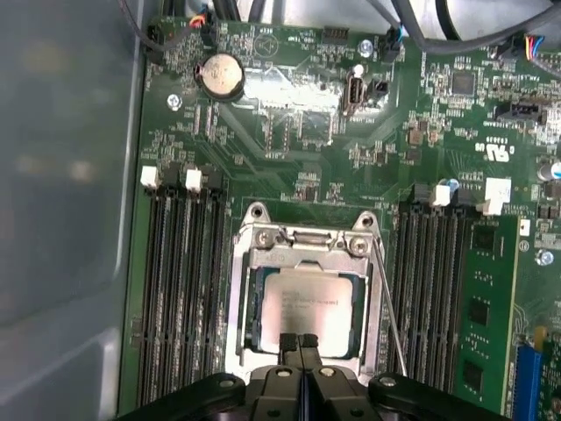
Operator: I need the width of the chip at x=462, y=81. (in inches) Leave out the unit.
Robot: 0.5
